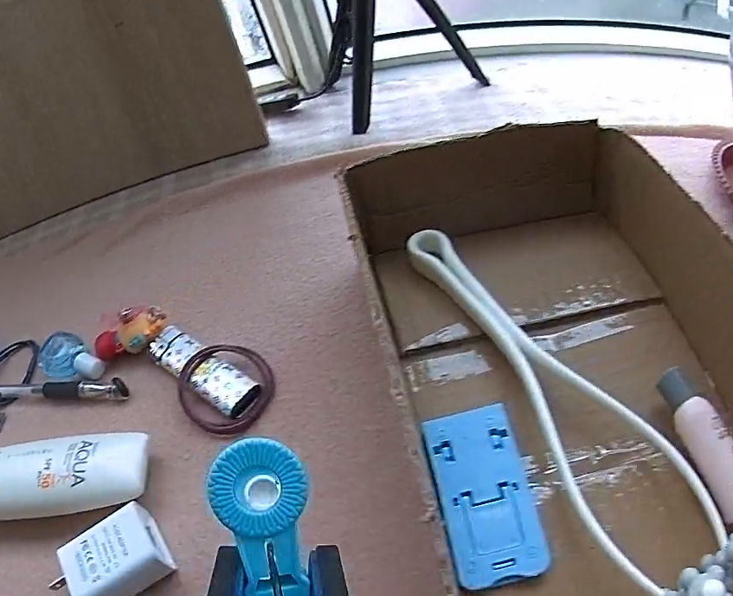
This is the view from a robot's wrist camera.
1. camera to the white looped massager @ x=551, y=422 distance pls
21.1 cm.
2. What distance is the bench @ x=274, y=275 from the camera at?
33.1 cm.
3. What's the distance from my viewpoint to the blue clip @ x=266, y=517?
9.9 cm.
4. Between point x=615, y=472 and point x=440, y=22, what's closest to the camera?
Point x=615, y=472.
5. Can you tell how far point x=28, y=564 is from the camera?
21.5 cm.
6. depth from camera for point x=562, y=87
46.9 cm.
